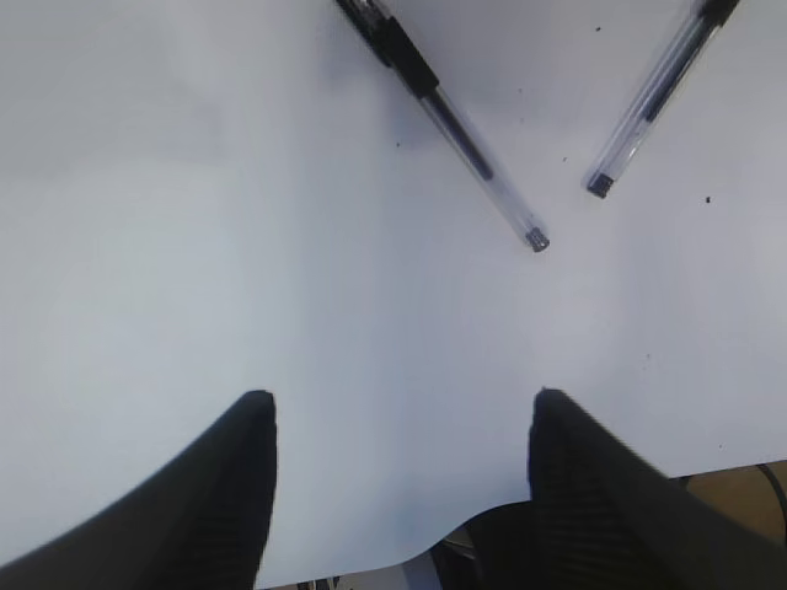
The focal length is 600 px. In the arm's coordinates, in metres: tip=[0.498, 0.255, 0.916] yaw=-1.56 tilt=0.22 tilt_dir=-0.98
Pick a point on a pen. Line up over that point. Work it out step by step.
Pen: pixel (381, 30)
Going straight down, the gripper lands at: (341, 268)
Error right in the image ≈ 0.016 m
Error up in the image ≈ 0.093 m
Image right, in the arm's axes = (cos(yaw), sin(yaw)) = (cos(-1.56), sin(-1.56)) = (0.011, -1.000)
Image up, in the arm's axes = (-sin(yaw), cos(yaw)) = (1.000, 0.011)
Move = error right * image right + error up * image up = 0.016 * (0.011, -1.000) + 0.093 * (1.000, 0.011) = (0.093, -0.015) m
New position = tip + move = (0.498, 0.255) + (0.093, -0.015) = (0.591, 0.240) m
Length of the move = sqrt(0.093^2 + (-0.015)^2) = 0.094 m
Lined up before the move (within 0.02 m)? 0.094 >= 0.02, so no
